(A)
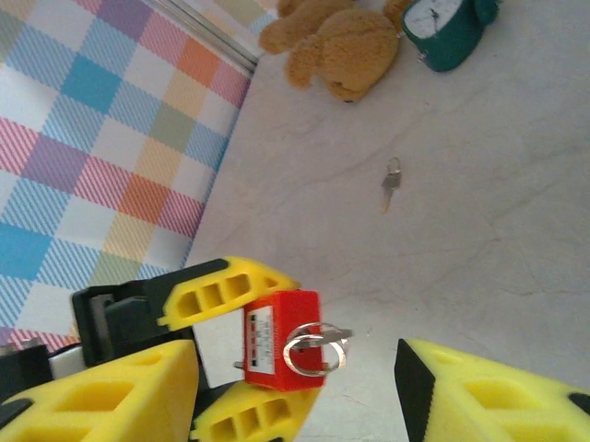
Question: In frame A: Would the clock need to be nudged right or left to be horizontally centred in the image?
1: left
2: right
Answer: 1

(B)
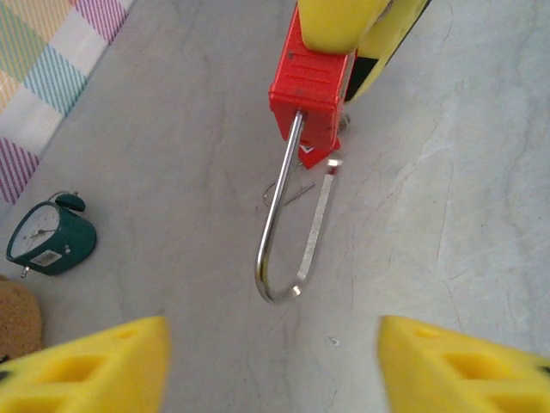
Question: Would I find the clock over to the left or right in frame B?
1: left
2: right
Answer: 1

